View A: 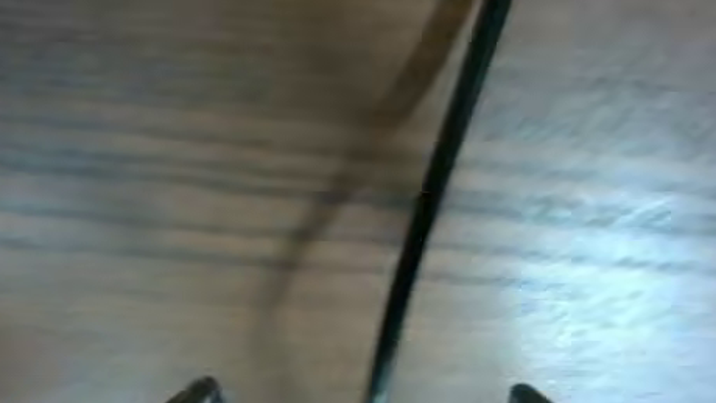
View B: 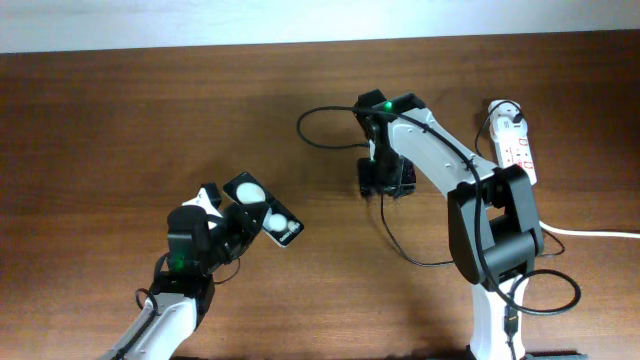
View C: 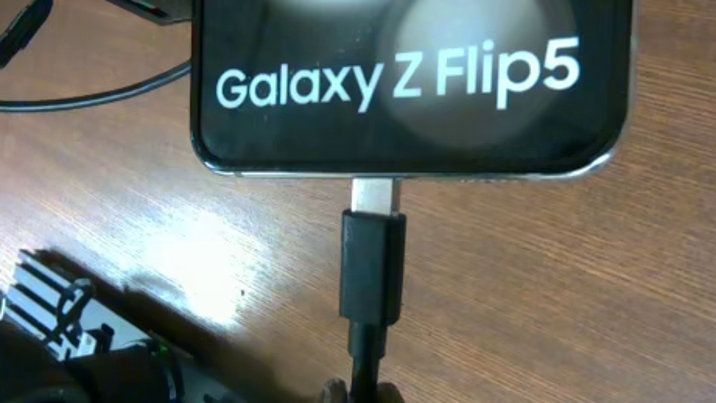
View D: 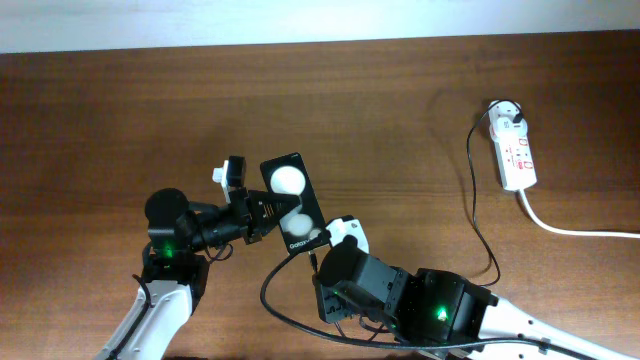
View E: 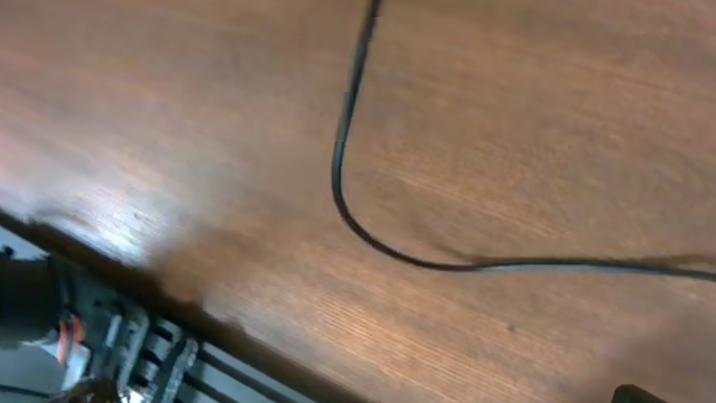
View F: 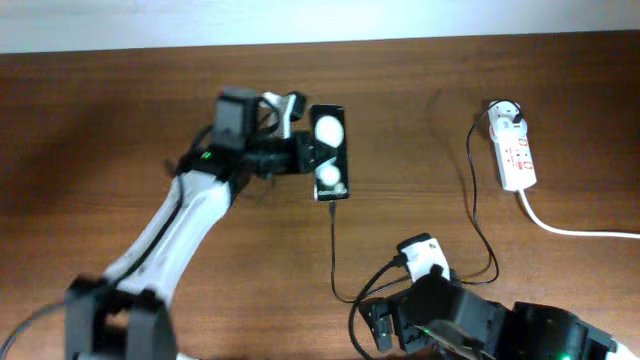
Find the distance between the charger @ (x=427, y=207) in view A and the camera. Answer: 104 mm
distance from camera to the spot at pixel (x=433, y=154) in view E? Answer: 334 mm
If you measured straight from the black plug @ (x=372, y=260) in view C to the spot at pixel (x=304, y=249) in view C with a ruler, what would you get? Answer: 255 mm
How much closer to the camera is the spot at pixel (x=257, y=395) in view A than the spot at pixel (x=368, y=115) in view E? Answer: 208 mm
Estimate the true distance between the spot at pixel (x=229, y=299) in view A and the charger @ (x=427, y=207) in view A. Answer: 57 mm
